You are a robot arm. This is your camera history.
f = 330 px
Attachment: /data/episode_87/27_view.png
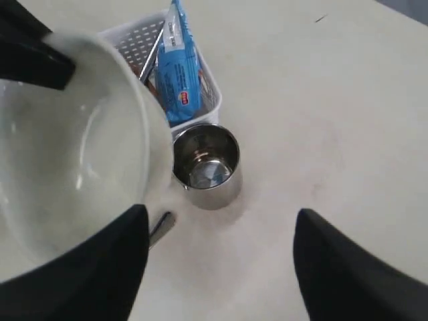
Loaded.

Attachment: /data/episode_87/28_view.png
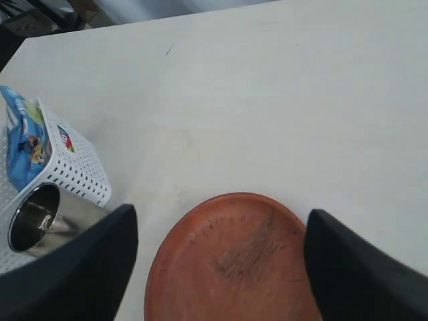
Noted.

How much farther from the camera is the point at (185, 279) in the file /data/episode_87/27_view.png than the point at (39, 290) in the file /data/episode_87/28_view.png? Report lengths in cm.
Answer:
27.3
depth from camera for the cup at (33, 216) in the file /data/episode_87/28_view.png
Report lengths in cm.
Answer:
34.1
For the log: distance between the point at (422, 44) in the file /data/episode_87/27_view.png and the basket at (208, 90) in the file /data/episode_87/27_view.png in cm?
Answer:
29.0
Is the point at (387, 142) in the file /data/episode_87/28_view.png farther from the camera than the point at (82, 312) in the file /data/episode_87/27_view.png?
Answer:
Yep.
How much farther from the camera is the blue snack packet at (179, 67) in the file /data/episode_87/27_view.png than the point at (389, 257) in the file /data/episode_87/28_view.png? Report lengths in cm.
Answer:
22.3
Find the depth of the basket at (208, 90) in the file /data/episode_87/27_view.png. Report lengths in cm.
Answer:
32.2
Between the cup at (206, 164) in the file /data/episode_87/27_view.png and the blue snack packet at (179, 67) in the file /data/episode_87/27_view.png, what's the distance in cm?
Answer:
10.7
